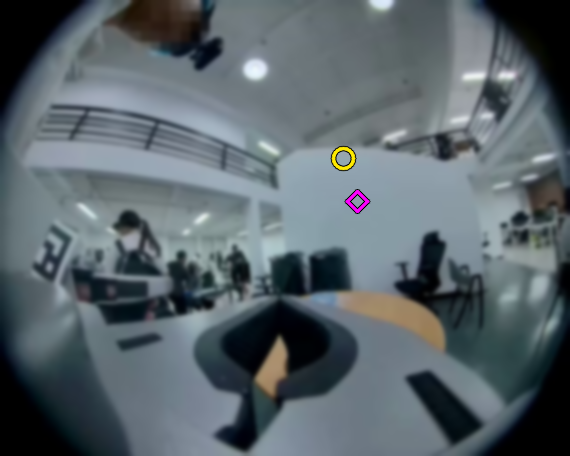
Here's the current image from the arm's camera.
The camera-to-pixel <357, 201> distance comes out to 2.19 meters.
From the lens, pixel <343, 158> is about 2.39 meters away.
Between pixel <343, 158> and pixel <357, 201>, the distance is 0.94 meters.
